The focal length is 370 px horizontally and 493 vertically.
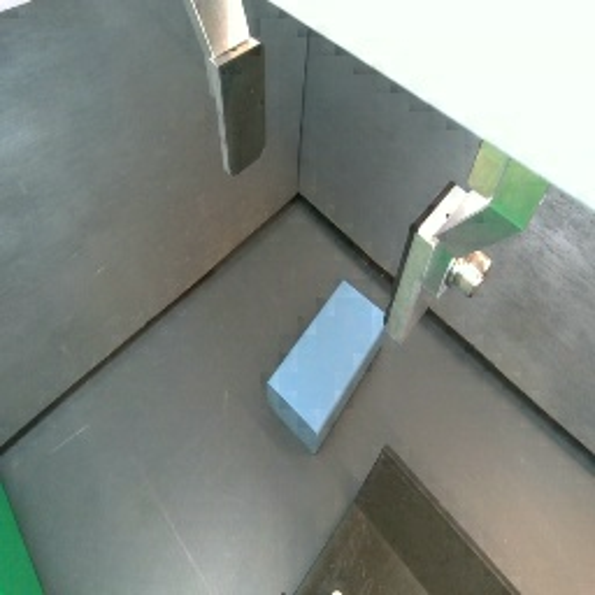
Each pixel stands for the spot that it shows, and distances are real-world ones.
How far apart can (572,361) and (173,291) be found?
1.107ft

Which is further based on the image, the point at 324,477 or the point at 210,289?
the point at 210,289

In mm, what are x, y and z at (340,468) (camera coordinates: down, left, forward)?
(96, -38, 277)

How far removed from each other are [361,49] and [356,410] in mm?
247

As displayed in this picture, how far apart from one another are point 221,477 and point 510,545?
0.21 meters

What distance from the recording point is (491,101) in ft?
0.21

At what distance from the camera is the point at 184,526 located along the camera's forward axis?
0.844 ft

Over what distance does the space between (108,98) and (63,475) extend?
0.23 meters

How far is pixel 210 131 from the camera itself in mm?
351

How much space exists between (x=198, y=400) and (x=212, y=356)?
0.03m

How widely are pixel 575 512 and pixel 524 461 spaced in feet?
0.12

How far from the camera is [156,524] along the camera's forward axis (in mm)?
258

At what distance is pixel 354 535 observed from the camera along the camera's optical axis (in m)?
0.25

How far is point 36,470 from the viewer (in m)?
0.27

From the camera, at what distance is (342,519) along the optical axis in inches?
10.02

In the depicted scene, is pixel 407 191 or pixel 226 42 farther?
pixel 407 191

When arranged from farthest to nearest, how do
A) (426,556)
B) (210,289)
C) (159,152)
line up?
1. (210,289)
2. (159,152)
3. (426,556)

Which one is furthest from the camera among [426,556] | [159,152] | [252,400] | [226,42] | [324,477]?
[159,152]

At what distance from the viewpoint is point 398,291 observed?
12.4cm

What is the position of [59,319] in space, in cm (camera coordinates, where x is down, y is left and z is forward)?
(1.2, 18.7, 29.2)

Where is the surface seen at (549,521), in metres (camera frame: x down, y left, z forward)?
(0.120, -0.187, 0.260)

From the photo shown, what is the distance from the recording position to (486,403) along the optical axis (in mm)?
303

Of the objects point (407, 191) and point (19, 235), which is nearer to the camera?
point (19, 235)
